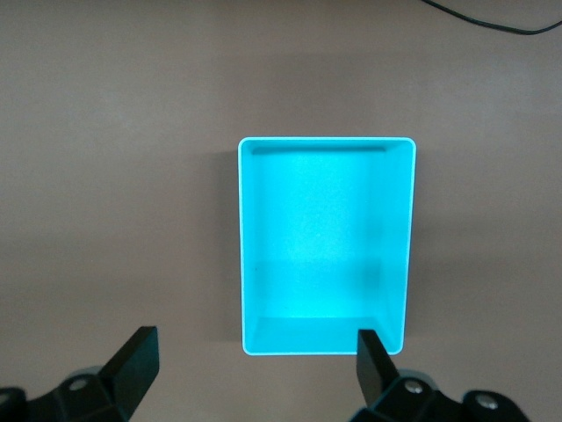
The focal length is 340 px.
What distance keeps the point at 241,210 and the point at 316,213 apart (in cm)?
14.5

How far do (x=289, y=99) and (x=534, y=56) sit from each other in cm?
39.4

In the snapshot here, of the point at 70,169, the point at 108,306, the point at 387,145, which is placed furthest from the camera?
the point at 108,306

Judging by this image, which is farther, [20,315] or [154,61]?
[20,315]

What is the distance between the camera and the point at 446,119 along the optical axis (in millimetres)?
548

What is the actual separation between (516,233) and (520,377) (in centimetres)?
27.3

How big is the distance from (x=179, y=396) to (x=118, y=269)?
0.865ft

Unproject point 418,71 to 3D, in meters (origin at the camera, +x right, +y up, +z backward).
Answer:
(0.215, 0.224, -0.537)

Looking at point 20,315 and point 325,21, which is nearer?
point 325,21

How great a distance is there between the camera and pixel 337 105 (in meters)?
0.545

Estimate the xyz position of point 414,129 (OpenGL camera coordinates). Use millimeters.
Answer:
(214, 134, -551)

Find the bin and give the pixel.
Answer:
[325, 246]

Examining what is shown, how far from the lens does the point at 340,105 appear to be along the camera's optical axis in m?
0.545

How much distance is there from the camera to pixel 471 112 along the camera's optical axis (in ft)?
1.793

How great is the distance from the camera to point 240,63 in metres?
0.535

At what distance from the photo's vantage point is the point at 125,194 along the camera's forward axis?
1.861ft

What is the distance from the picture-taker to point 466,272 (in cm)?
58.7

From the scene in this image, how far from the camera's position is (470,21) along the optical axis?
525 mm
